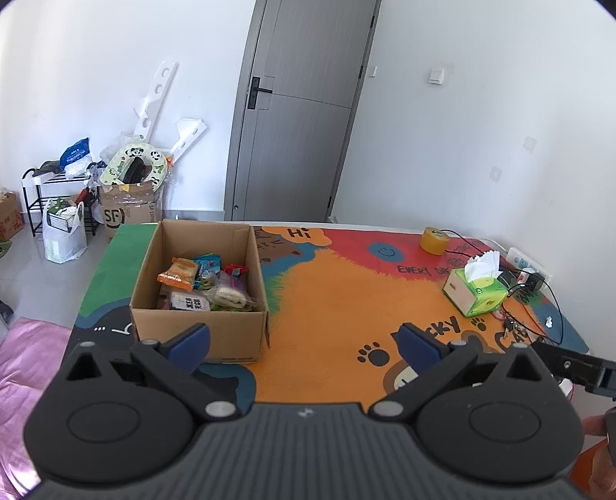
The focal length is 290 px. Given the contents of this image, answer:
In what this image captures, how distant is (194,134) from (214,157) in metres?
0.276

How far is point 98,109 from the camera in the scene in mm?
1359

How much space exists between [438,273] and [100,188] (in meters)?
1.795

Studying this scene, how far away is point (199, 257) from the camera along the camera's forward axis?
45.4 cm

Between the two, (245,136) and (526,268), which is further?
(245,136)

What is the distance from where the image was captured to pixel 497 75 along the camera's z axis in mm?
783

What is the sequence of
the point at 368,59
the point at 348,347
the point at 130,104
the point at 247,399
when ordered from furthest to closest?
1. the point at 368,59
2. the point at 130,104
3. the point at 348,347
4. the point at 247,399

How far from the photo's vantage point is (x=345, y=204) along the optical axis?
6.980ft

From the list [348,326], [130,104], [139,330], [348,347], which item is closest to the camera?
[139,330]

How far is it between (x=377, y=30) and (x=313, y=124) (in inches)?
35.45

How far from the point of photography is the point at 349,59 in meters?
1.690

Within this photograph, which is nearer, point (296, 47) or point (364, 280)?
point (364, 280)

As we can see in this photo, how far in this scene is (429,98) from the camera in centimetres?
120.1

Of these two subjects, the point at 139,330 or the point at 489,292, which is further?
the point at 489,292

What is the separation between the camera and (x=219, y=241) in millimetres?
458

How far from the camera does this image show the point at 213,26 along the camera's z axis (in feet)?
4.342

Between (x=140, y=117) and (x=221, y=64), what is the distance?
24.51 inches

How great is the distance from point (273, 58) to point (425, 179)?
1.272m

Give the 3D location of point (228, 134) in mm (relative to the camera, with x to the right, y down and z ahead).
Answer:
(-522, -844, 1787)

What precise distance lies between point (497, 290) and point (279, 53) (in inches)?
73.57

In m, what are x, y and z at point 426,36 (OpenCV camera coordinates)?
(0.671, -1.216, 1.112)

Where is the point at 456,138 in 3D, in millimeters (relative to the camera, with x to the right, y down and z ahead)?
(679, -533, 1069)

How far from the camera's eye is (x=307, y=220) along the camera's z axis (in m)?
2.363
